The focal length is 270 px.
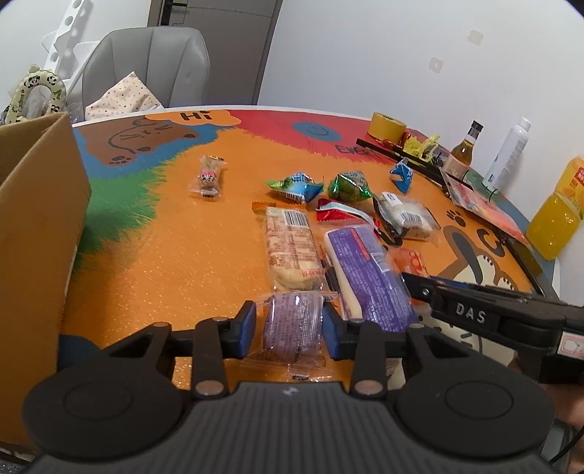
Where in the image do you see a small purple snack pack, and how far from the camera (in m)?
(294, 321), 0.139 m

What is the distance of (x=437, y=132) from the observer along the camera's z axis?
795 millimetres

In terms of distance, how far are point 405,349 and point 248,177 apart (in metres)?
0.258

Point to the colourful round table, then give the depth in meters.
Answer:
(175, 255), 0.198 meters

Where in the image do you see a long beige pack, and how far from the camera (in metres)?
(292, 252), 0.199 metres

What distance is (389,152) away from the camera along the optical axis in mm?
459

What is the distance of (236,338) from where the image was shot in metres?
0.098

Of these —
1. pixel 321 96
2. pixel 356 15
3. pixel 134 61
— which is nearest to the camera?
pixel 134 61

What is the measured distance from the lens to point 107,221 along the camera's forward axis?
0.203 meters

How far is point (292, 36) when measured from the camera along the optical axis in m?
1.356

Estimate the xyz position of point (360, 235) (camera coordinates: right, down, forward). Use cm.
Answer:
(6.0, -0.7, 22.2)

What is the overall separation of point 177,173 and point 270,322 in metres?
0.216

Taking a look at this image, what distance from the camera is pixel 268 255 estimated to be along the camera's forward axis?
0.202m

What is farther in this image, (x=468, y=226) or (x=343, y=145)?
(x=343, y=145)

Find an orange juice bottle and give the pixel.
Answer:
[558,219]

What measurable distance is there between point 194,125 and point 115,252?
280 millimetres

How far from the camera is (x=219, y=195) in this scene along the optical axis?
26.4 centimetres

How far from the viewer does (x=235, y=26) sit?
54.37 inches

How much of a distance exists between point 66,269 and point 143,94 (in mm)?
884

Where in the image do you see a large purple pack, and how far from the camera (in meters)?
(365, 270), 0.196 meters

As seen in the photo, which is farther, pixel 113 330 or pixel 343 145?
pixel 343 145

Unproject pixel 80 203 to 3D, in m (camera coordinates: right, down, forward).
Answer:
(-0.153, -0.030, 0.155)

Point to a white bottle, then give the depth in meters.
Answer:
(507, 153), 0.506 meters
